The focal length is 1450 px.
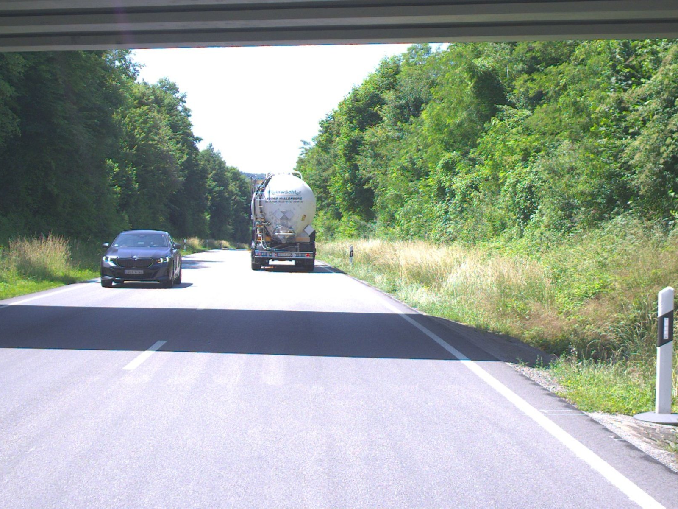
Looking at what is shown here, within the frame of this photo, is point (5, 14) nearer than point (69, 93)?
Yes

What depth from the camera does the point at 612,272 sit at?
28873 mm

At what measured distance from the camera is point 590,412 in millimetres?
12554

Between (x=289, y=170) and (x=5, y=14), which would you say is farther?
(x=289, y=170)

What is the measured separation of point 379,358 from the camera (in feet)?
56.7

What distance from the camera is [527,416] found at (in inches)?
474

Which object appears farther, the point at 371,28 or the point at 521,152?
the point at 521,152

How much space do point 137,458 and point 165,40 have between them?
1733 cm

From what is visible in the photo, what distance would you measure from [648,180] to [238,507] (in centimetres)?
2598

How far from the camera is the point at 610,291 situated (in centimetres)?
2769

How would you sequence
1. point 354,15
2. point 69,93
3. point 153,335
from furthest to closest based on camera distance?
point 69,93 > point 354,15 > point 153,335

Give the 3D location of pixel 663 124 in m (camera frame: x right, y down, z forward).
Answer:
(7.78, -3.11, 34.83)

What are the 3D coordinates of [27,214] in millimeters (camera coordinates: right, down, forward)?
(-13028, -1660, 60622)

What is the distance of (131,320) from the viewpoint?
23856 mm

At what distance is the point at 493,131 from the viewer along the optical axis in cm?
6207

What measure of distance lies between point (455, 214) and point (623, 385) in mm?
50873

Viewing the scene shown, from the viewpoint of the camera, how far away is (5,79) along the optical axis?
51428mm

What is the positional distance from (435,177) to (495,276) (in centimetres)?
3993

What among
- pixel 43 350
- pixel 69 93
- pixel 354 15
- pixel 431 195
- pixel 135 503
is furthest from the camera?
pixel 431 195

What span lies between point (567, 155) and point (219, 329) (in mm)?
22601

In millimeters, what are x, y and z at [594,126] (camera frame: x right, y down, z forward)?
(7067, -3515, 40170)

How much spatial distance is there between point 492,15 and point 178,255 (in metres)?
18.5

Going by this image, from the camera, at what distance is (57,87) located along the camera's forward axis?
61550mm
